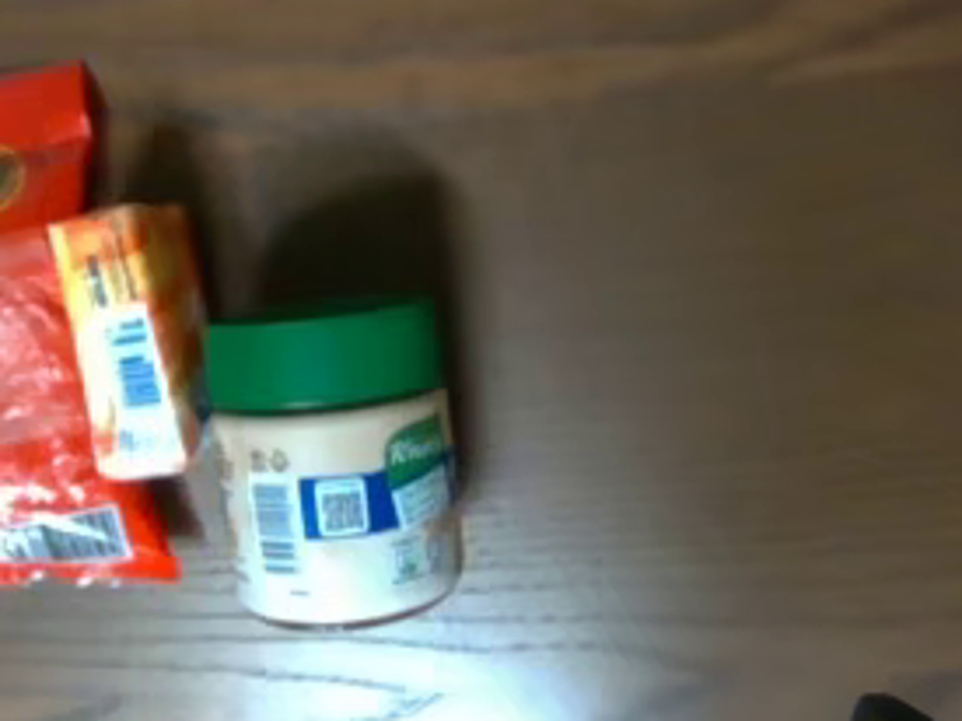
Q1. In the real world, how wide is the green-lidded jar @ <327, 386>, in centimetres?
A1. The green-lidded jar @ <327, 386>: about 6.2 cm.

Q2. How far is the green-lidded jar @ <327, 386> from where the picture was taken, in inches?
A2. It's roughly 11.5 in from the lens.

